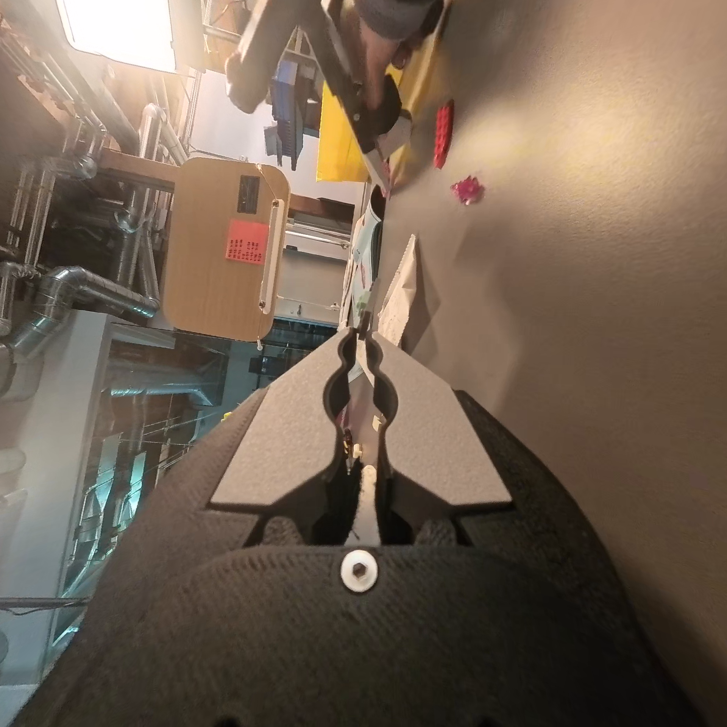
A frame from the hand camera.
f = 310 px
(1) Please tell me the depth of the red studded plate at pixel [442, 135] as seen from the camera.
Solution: 21cm
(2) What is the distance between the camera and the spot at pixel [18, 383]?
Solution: 231cm
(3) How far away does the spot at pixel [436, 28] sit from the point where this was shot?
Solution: 28cm
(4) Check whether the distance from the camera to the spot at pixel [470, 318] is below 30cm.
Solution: yes
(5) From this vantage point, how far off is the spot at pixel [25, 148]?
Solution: 233cm
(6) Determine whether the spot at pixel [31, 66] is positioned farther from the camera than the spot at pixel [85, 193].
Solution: no
